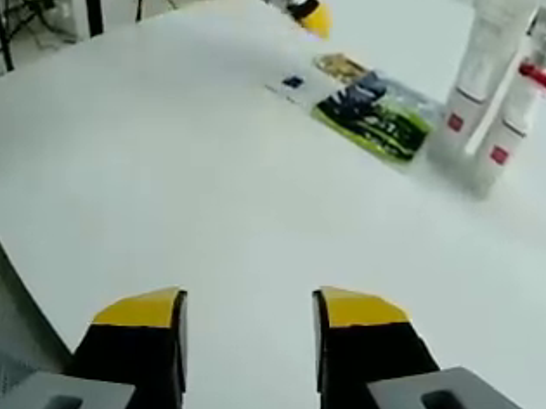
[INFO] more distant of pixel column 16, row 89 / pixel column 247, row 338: pixel column 16, row 89
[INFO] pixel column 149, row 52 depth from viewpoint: 0.417 meters
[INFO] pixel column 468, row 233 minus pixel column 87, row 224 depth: 0.046 meters
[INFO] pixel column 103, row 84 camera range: 0.362 meters
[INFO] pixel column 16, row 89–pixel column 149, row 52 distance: 0.178 meters
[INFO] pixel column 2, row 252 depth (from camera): 0.218 meters
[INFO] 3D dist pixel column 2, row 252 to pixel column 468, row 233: 0.379 meters
